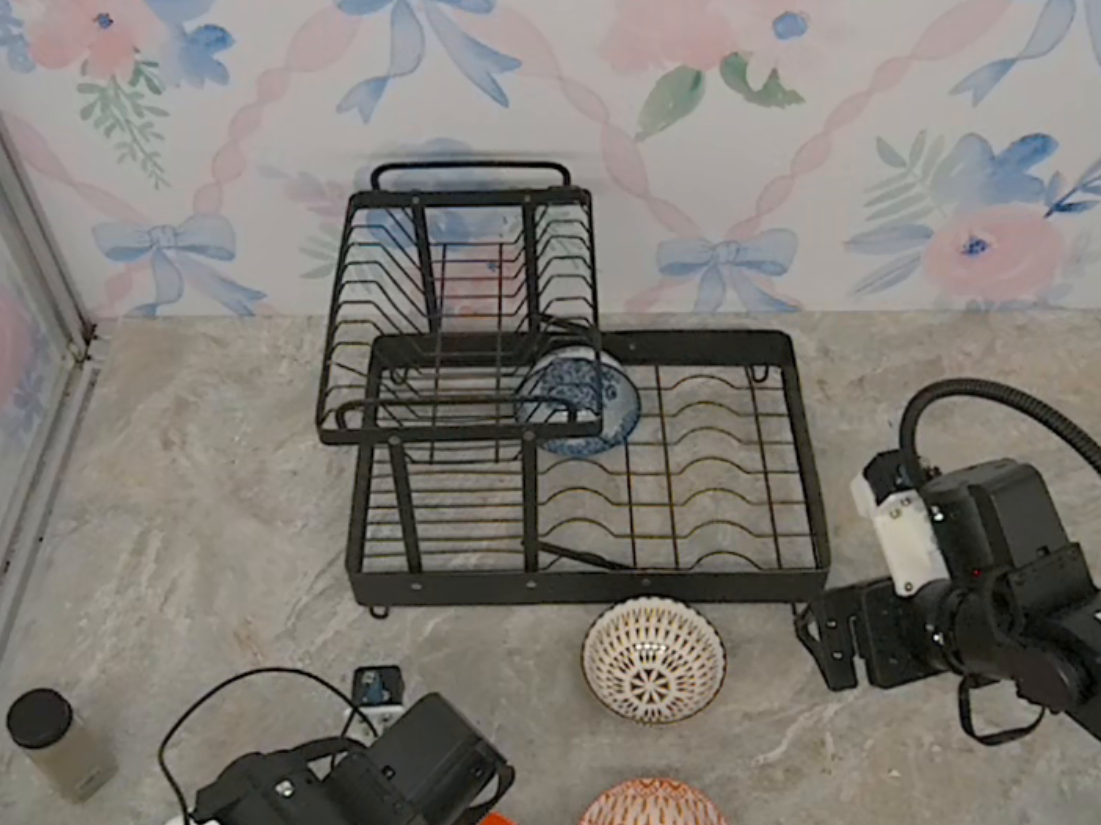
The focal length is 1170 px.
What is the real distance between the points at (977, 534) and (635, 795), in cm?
33.4
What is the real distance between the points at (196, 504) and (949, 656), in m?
0.695
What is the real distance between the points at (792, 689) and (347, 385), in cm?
44.3
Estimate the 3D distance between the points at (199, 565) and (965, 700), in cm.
65.8
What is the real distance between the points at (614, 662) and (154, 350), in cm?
59.8
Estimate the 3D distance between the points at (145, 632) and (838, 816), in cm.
59.2
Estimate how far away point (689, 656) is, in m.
0.963
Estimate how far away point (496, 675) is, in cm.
97.8
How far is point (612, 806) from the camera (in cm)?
84.6
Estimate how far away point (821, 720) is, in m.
0.954
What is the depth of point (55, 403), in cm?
122.8
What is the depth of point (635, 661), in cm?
96.8
